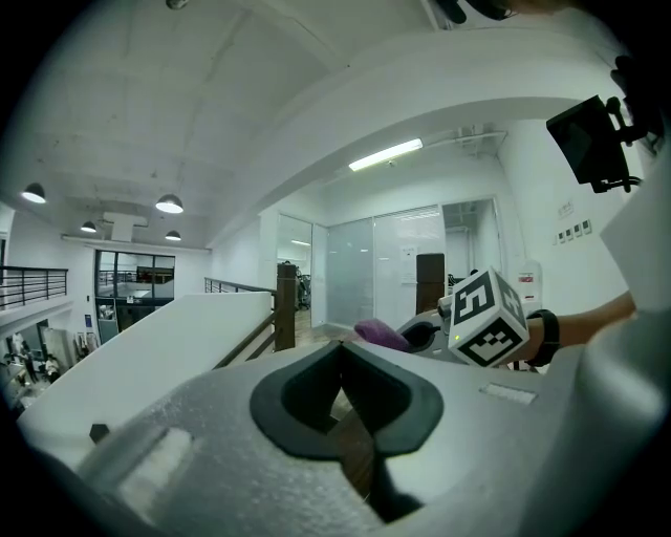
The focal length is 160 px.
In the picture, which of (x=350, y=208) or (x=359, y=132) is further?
(x=350, y=208)

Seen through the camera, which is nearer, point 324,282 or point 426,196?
point 426,196

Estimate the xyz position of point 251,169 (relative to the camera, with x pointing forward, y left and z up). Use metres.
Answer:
(2.155, 1.393, 1.554)

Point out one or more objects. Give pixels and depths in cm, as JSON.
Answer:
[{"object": "strip light", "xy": [387, 155], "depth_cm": 196.7}]

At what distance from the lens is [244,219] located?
8.285 feet

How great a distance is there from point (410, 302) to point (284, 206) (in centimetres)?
281.5

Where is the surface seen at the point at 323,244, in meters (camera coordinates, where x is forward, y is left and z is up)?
(3.590, 0.312, 0.463)

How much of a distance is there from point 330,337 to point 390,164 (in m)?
3.030

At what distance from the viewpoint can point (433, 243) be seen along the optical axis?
2.289m

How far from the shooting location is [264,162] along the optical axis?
73.29 inches

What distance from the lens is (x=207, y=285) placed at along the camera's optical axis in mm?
4788

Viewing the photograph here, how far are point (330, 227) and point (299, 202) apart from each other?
0.927 meters

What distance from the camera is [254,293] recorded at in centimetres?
139.5

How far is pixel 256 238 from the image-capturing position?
245.8 centimetres

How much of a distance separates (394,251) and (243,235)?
288.8 cm

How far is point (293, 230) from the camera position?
3.083 metres

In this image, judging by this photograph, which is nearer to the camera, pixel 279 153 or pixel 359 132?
pixel 359 132

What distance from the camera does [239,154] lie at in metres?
2.441
